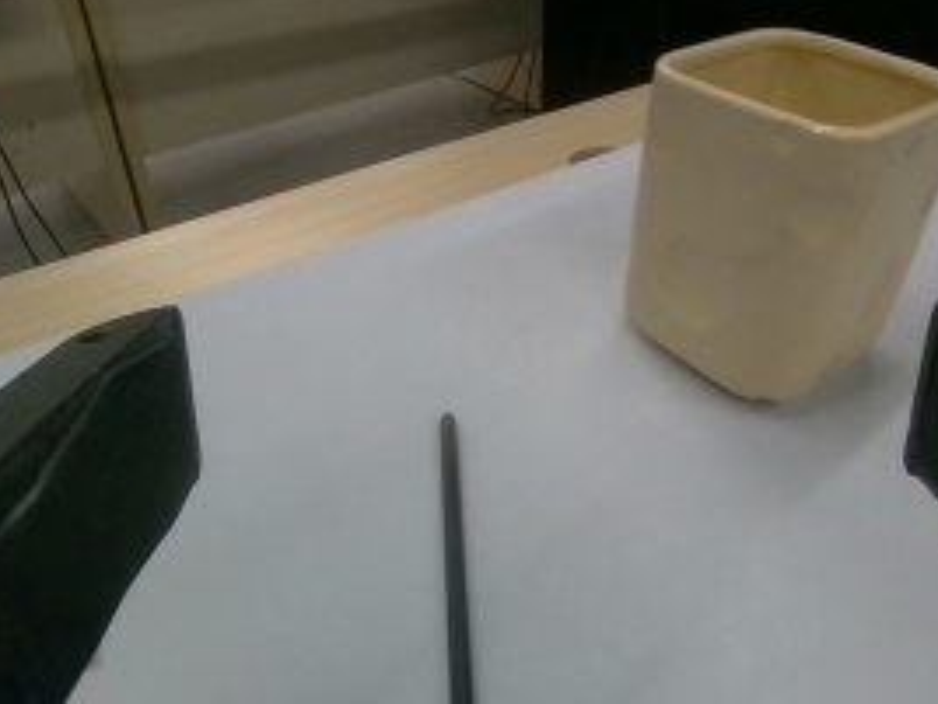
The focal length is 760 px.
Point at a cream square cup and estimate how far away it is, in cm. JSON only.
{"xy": [803, 124], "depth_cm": 21.3}
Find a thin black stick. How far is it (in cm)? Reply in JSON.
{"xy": [456, 614], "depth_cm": 20.5}
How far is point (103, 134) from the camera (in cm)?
132.2
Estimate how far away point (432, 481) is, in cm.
24.6
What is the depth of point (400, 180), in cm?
46.3
